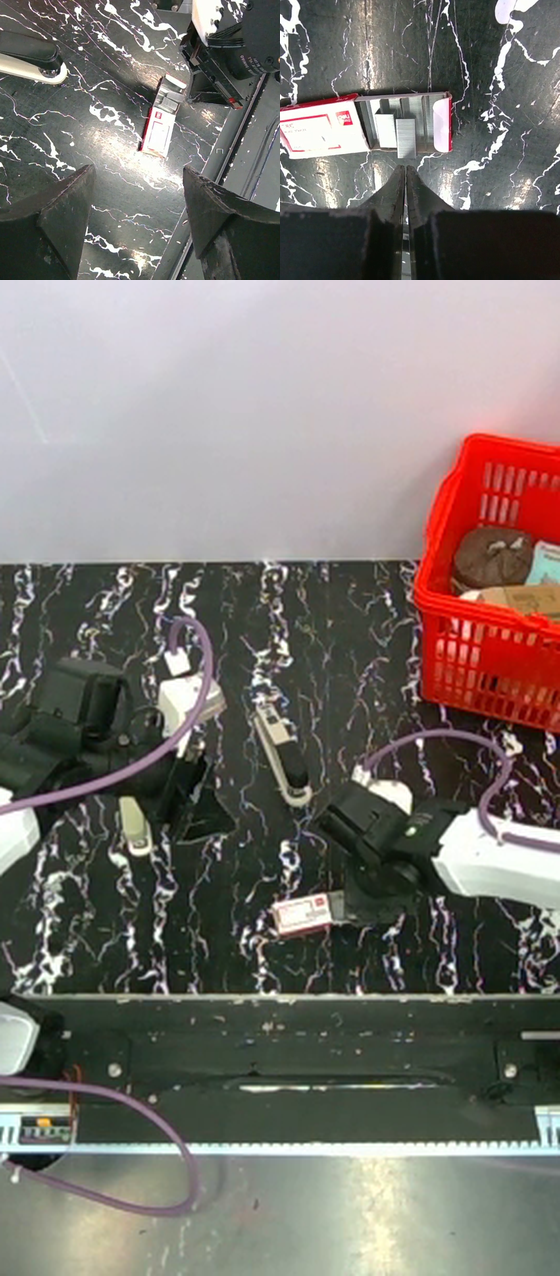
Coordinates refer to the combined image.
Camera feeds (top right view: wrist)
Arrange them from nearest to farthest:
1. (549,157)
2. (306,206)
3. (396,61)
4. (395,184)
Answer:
(395,184) → (396,61) → (549,157) → (306,206)

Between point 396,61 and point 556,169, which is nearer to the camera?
point 396,61

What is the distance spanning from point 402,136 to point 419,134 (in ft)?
0.040

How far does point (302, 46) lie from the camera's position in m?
0.136

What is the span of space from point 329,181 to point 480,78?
150mm

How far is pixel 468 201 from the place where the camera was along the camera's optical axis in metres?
0.187

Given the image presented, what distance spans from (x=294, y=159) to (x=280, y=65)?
81 millimetres

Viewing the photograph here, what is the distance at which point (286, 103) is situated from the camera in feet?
0.522

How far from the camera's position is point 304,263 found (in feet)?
0.093

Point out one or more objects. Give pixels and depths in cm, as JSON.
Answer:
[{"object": "open red-and-white box", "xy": [313, 131], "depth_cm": 15.3}]

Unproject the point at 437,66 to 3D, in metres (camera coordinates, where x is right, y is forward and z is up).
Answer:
(0.010, 0.133, 0.042)

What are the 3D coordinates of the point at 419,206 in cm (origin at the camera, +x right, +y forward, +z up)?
(0.0, 8.2, -2.4)

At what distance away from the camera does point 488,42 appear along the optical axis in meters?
0.123

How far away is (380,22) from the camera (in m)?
0.124

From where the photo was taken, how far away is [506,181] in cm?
17.1

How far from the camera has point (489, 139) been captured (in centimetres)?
15.4

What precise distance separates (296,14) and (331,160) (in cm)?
10.4

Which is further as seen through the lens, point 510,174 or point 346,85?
point 510,174
